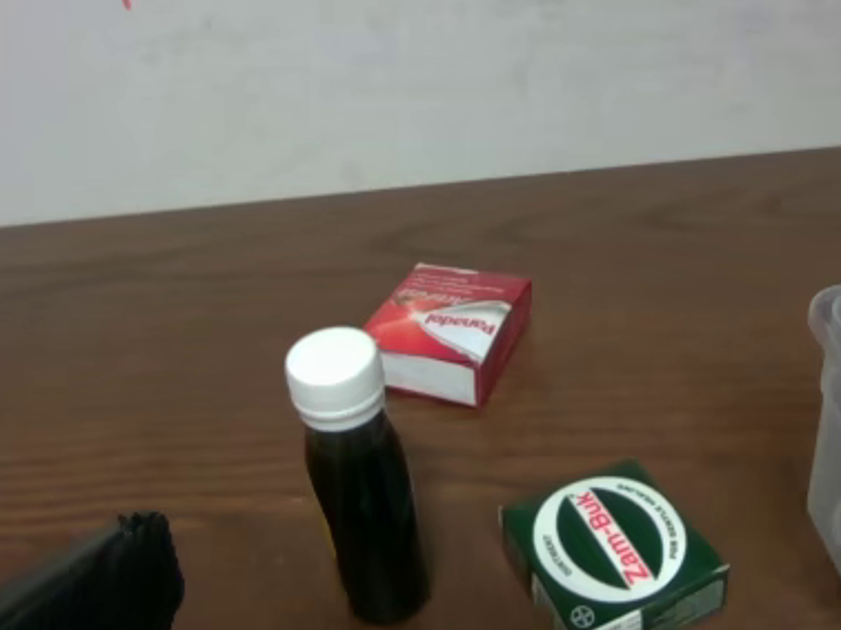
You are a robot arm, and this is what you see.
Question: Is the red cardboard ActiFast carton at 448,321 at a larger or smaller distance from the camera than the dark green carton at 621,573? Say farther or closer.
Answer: farther

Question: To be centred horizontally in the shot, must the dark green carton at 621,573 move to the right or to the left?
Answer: left

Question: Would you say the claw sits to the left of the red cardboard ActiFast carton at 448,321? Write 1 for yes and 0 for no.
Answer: 0

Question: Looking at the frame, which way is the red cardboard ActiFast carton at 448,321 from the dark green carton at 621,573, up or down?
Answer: up

